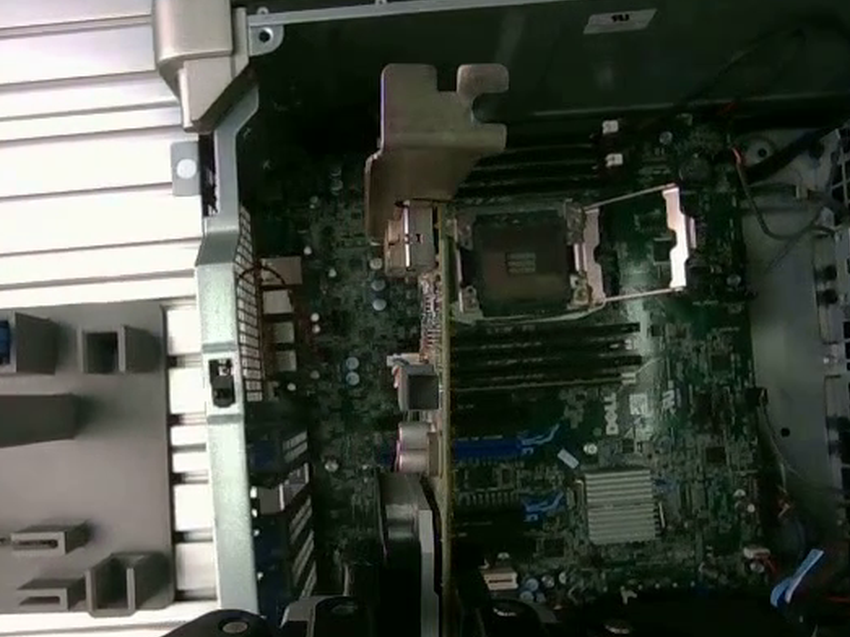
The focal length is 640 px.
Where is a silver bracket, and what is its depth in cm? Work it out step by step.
Pixel: (202, 49)
Edge pixels: (157, 62), (247, 55)
Apparent span = √((247 − 157)² + (62 − 55)²) = 90 px
True span ≈ 3.9 cm
Depth = focal length × true span / apparent span = 640 × 3.9 / 90 = 27.7 cm
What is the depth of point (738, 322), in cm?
40.5
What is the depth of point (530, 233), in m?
0.408
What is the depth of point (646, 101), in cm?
39.4
